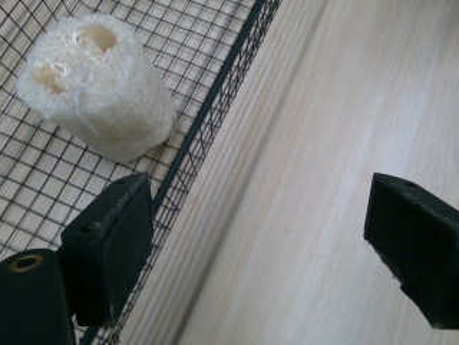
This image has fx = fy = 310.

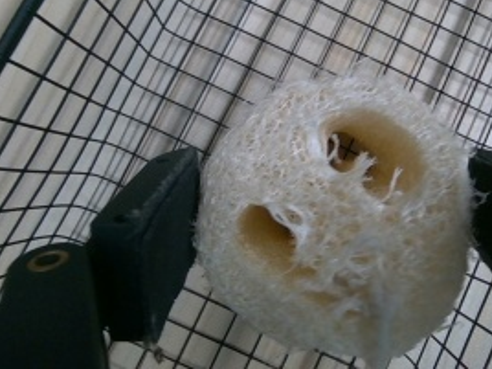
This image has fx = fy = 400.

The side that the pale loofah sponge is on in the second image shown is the right.
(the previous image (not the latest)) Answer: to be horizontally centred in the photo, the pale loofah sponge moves right.
